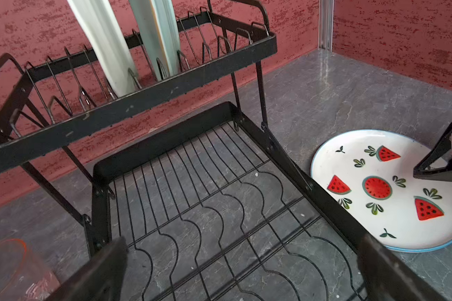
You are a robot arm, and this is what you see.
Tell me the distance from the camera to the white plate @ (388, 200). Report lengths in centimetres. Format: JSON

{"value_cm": 33.2}

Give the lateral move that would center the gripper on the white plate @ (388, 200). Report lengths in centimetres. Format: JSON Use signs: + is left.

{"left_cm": -21.2}

